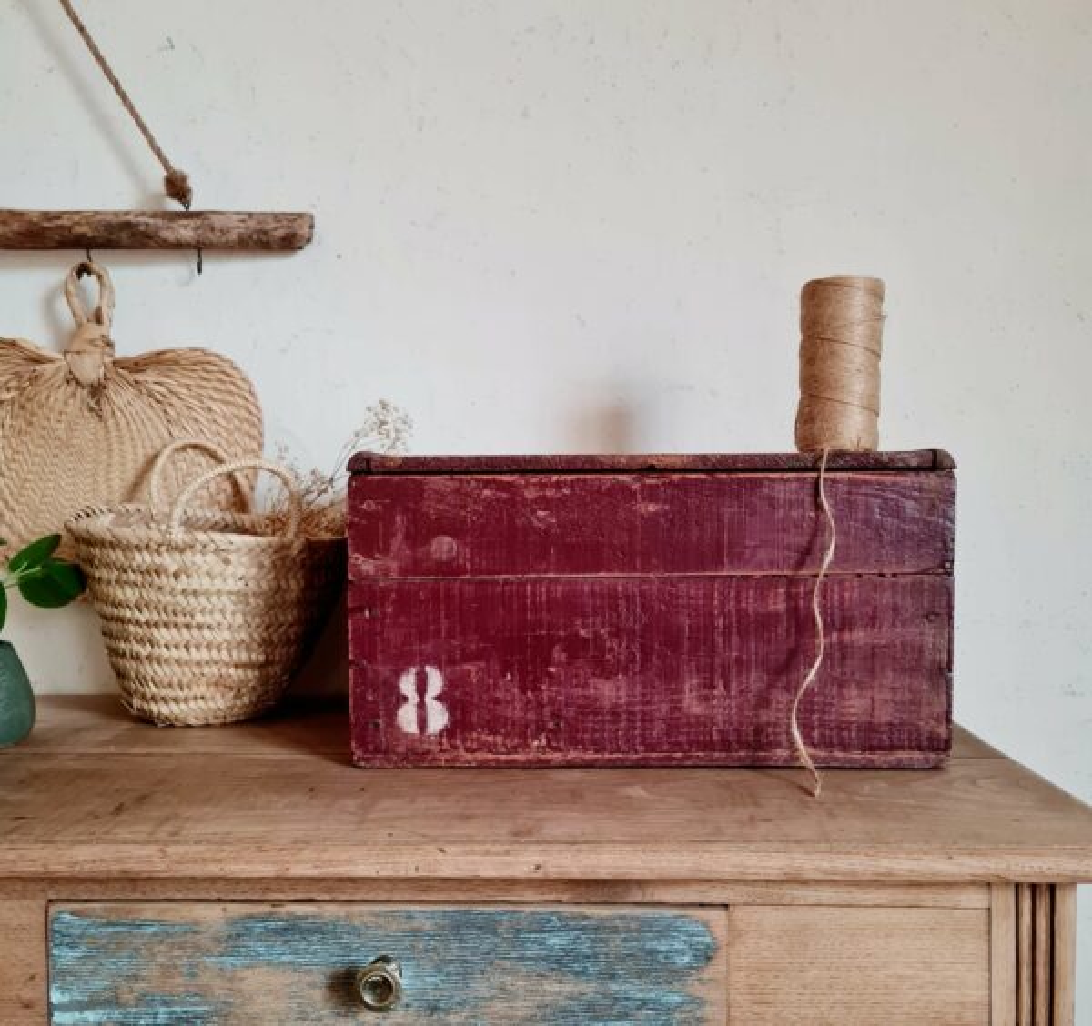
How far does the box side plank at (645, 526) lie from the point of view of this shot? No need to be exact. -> The camera is 90 cm from the box side plank at (645, 526).
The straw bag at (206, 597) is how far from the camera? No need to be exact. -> Roughly 99 cm.
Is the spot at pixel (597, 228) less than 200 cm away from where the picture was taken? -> yes
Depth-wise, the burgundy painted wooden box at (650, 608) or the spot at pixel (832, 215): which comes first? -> The burgundy painted wooden box at (650, 608) is the nearer one.
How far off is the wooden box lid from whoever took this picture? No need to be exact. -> It's about 89 cm away.
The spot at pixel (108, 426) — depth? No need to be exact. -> Approximately 115 cm.
